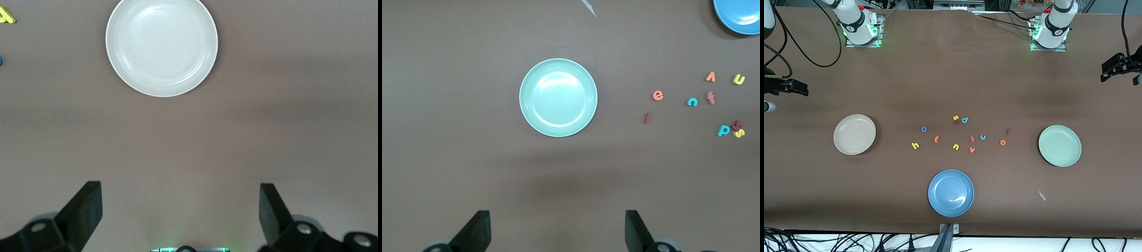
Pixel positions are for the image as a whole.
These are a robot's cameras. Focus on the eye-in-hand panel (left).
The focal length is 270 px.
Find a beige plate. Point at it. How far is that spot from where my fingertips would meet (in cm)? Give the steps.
Where the fingertips would meet: pixel (182, 189), depth ~ 16.4 cm
Beige plate: pixel (162, 40), depth ~ 49.6 cm
Forward = object depth - fingertip depth = 49.6 - 16.4 = 33.2 cm
Right of the fingertips ~ -6.0 cm
Down from the fingertips ~ -15.3 cm
Total distance = sqrt(forward**2 + right**2 + down**2) = sqrt(33.2**2 + (-6.0)**2 + (-15.3)**2) = 37.0 cm
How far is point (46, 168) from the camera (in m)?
0.58
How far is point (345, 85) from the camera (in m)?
0.54
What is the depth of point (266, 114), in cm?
55.4
